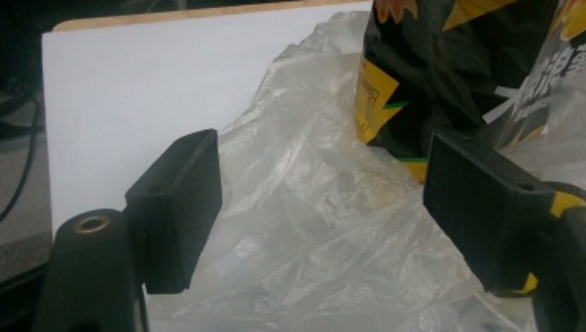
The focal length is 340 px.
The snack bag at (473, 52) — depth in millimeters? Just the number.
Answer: 153
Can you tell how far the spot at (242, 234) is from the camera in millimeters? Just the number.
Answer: 195
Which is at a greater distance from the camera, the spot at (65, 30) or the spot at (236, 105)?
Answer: spot at (65, 30)
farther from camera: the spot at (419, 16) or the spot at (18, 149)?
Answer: spot at (18, 149)
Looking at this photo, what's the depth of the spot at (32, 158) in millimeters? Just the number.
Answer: 1068
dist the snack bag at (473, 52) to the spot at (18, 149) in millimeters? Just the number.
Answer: 1331
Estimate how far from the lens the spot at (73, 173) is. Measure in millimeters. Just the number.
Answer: 221
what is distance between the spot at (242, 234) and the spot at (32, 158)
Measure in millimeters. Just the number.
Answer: 1168
